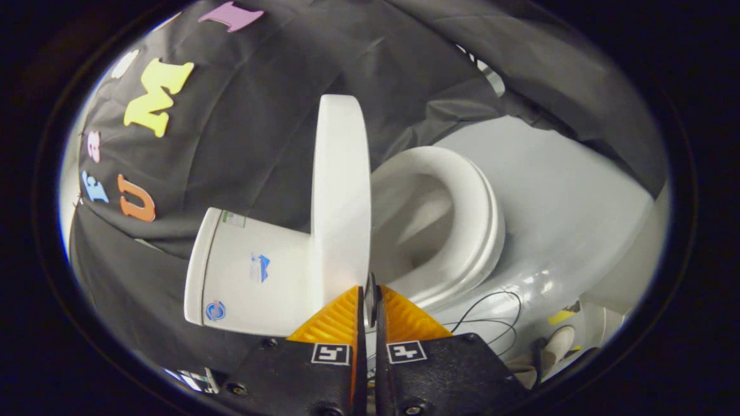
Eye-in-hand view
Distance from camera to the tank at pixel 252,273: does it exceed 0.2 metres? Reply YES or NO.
YES
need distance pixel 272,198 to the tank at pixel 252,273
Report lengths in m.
0.723 metres
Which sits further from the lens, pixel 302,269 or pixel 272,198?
pixel 272,198
